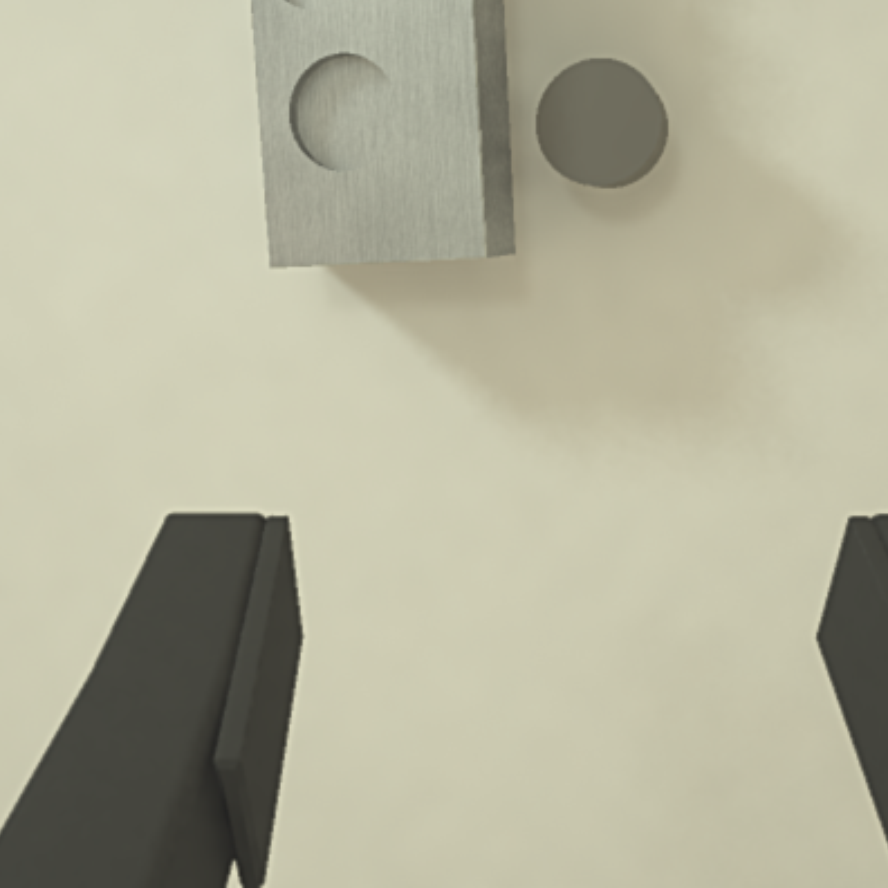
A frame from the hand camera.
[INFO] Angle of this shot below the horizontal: 70°
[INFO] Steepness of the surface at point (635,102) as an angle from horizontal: 0°
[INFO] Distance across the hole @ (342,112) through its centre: 30 mm
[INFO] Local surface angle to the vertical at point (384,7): 90°
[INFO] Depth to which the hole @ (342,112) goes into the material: 5 mm
